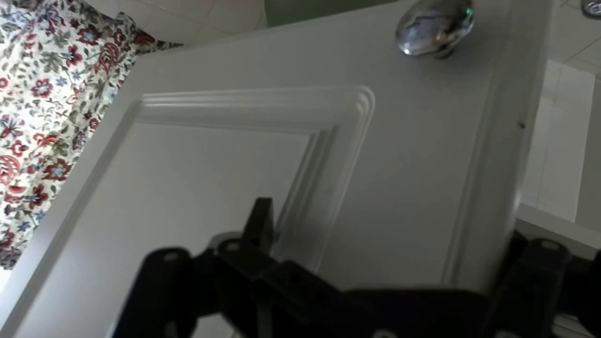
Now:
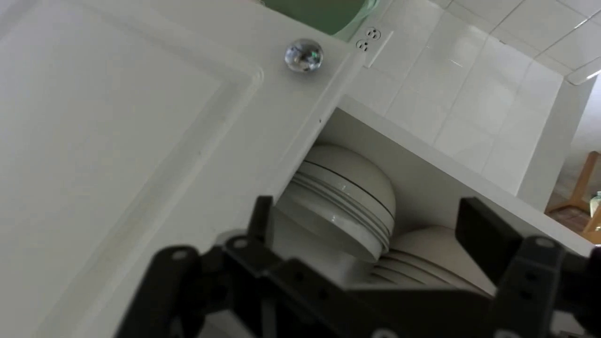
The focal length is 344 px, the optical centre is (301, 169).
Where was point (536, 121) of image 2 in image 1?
[578, 127]
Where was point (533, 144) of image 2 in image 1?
[581, 152]
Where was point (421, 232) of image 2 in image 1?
hidden
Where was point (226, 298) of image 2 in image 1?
on the gripper
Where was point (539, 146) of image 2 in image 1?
[587, 152]
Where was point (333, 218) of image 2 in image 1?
hidden
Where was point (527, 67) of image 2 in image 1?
[558, 75]
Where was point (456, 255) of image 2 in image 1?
hidden
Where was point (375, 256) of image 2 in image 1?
hidden
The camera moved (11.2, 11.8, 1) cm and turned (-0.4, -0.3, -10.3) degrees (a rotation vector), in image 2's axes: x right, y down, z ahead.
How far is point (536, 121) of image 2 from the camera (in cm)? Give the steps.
Same point in image 1: (578, 127)
Lens distortion: small
Without the rotation = (578, 127) rotated by (0.4, 0.3, 10.3) degrees = (584, 175)
Shift in y = 175 − 121 = 54 px
Pixels from centre = 175 − 169 = 6 px
Depth = (focal length × move down − pixels from centre × move ahead) ÷ shift = (344 × 11.8 − 6 × 1) ÷ 54 = (4059.2 − 6) ÷ 54 = 4053.2 ÷ 54 = 75.1 cm
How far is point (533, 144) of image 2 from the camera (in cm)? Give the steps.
Same point in image 1: (581, 152)
Lens distortion: small
Without the rotation = (581, 152) rotated by (0.4, 0.3, 10.3) degrees = (583, 200)
Shift in y = 200 − 144 = 56 px
Pixels from centre = 200 − 169 = 31 px
Depth = (focal length × move down − pixels from centre × move ahead) ÷ shift = (344 × 11.8 − 31 × 1) ÷ 56 = (4059.2 − 31) ÷ 56 = 4028.2 ÷ 56 = 71.9 cm
